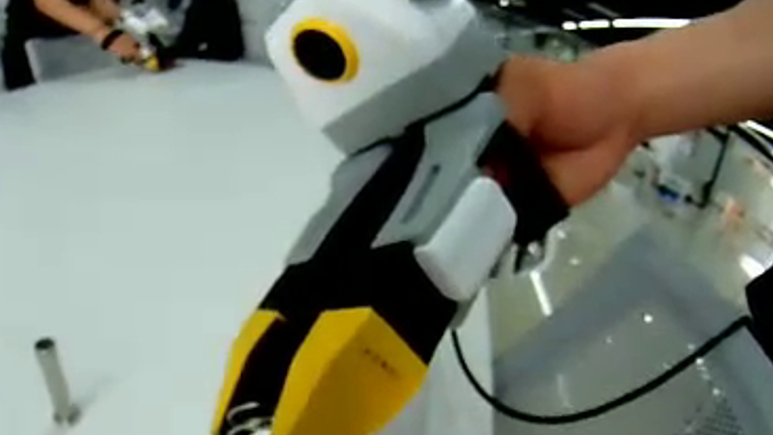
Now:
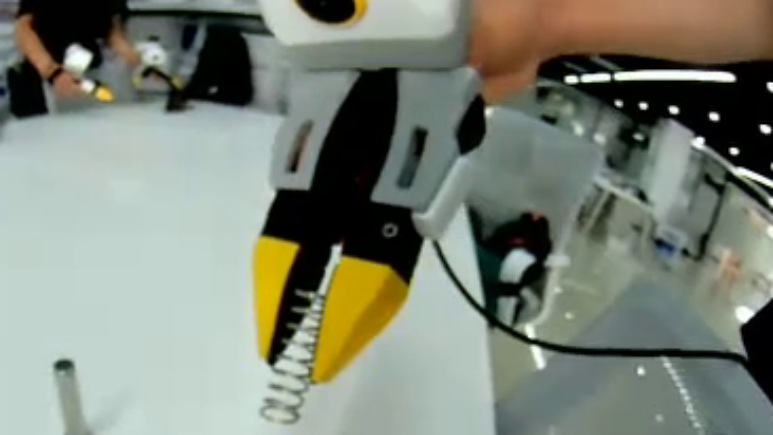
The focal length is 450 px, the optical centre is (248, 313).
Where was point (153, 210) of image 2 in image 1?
[140, 173]
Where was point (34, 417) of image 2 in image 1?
[24, 395]
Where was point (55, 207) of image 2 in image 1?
[42, 179]
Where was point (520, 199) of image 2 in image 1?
hidden
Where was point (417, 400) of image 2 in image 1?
hidden
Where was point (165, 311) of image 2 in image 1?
[153, 277]
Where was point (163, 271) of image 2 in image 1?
[151, 235]
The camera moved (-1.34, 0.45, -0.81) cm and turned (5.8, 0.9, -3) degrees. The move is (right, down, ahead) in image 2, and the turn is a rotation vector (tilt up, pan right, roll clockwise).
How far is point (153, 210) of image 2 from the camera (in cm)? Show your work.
In image 1: (140, 173)
Lens distortion: too large to triangulate
Depth: about 55.0 cm
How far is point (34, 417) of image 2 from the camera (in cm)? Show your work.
In image 1: (24, 395)
Lens distortion: too large to triangulate
Depth: about 24.4 cm
